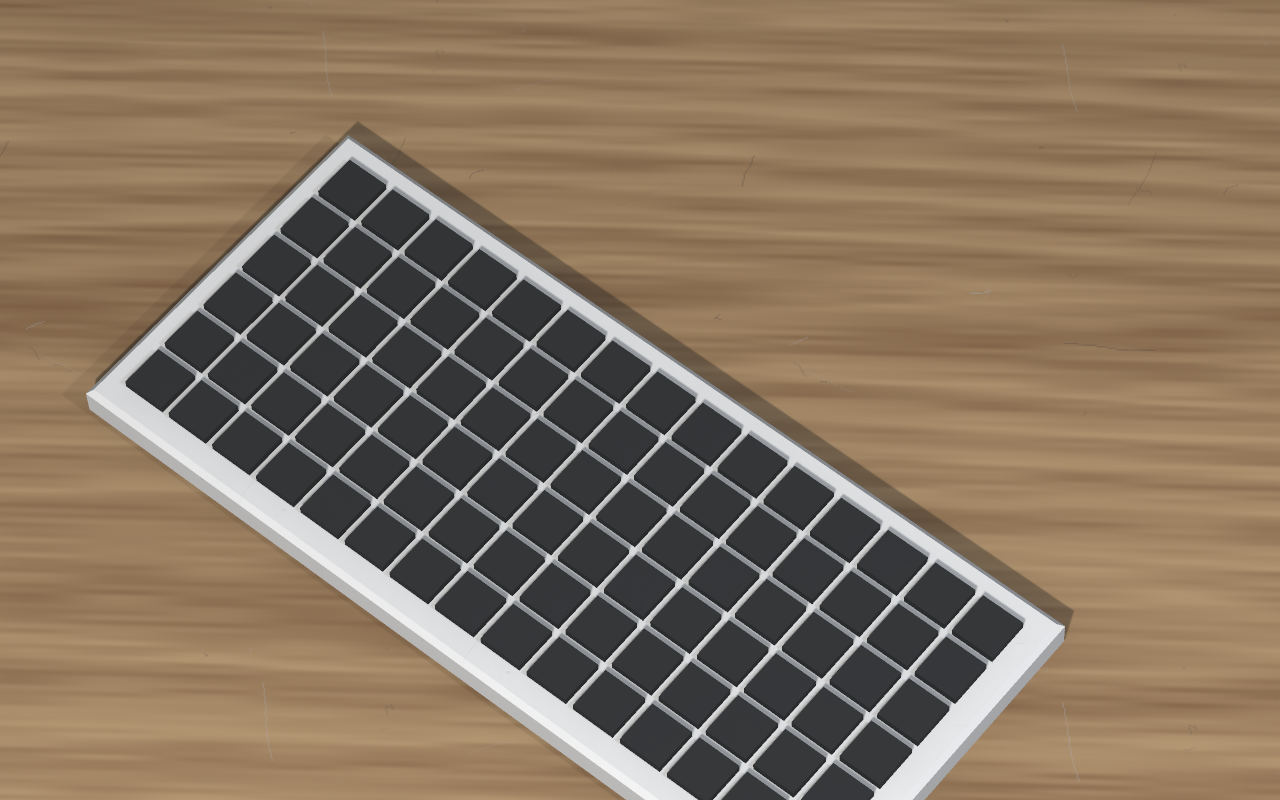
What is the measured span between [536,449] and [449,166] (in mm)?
127

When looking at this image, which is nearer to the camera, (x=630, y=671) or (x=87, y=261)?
(x=630, y=671)

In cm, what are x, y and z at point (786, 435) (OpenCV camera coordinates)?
(4.7, 1.1, 163.3)

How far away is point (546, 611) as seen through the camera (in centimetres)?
159.7

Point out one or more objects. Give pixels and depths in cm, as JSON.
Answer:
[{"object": "keyboard", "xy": [567, 509], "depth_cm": 161.6}]

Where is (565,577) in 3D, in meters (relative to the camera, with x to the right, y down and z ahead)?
(-0.024, 0.056, 1.603)

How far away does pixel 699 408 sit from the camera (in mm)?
1634

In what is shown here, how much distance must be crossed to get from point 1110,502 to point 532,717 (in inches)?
7.98

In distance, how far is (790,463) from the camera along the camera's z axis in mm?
1626

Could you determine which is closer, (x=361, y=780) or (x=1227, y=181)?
(x=361, y=780)

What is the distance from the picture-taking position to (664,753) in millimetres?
1569

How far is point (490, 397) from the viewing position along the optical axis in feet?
5.374

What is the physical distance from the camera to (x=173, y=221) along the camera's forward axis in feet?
5.569

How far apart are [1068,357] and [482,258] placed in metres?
0.195

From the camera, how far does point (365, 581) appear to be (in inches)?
63.29

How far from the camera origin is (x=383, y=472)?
1.625 meters
